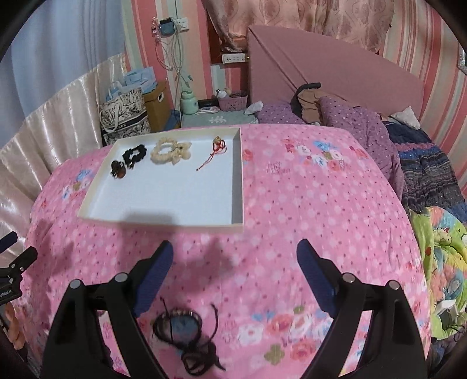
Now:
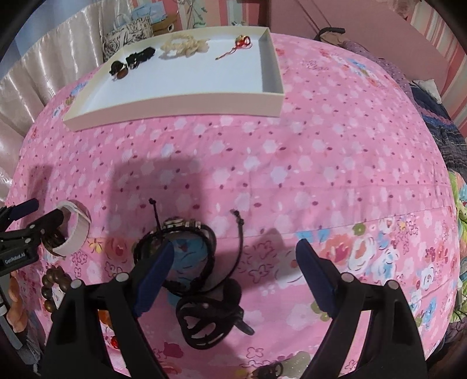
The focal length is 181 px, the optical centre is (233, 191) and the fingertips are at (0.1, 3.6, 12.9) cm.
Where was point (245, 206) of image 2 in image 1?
[218, 301]
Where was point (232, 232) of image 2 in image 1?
[211, 316]
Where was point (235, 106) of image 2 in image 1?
[210, 229]
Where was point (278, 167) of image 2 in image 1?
[240, 275]
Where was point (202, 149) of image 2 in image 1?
[190, 263]
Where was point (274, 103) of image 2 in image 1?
[237, 228]
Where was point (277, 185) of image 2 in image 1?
[239, 287]
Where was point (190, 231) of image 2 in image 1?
[186, 315]
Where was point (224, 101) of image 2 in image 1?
[202, 228]
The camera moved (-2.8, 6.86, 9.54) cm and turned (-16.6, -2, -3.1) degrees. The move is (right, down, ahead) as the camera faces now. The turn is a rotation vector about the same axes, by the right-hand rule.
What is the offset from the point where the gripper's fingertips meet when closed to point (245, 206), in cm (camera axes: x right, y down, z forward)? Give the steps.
Same point in image 1: (218, 301)
Lens distortion: too large to triangulate
Depth by eye: about 15.0 cm
Right of the camera = (x - centre x) * depth / focal length = (245 - 233) * 15.0 / 181 = 1.0 cm
Down from the camera = (y - centre y) * depth / focal length = (206 - 191) * 15.0 / 181 = 1.2 cm
Offset = (right, down, depth) - fingertips = (1.0, 1.2, 15.0) - (0.1, 3.6, 12.9) = (0.9, -2.4, 2.1) cm
Would closing now pinch that exact spot? no
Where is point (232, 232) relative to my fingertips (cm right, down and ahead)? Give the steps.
Same point in image 1: (211, 316)
Lens distortion: too large to triangulate
Depth by eye: about 14.3 cm
Right of the camera = (x - centre x) * depth / focal length = (232 - 233) * 14.3 / 181 = -0.1 cm
Down from the camera = (y - centre y) * depth / focal length = (232 - 191) * 14.3 / 181 = 3.2 cm
Offset = (right, down, depth) - fingertips = (-0.1, 3.2, 14.3) - (0.1, 3.6, 12.9) = (-0.2, -0.4, 1.4) cm
Would closing now pinch that exact spot? maybe
